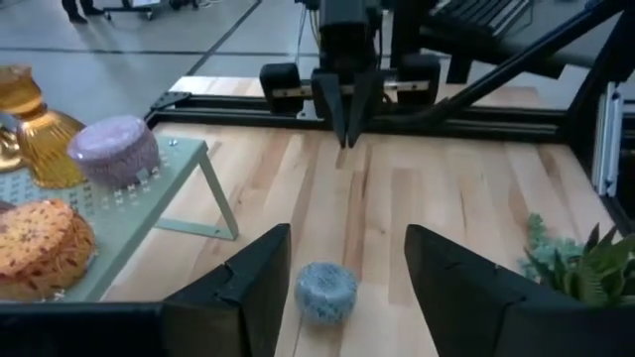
- gripper lateral delta to the orange patterned puck at (47, 236): 176 mm left
- the gold candle stick holder at (47, 128) distance from fingertips: 294 mm
- gripper tip distance to the purple puck at (113, 148): 226 mm
- forward distance from the gripper tips along the approach axis to the orange patterned puck at (47, 236): 72 mm
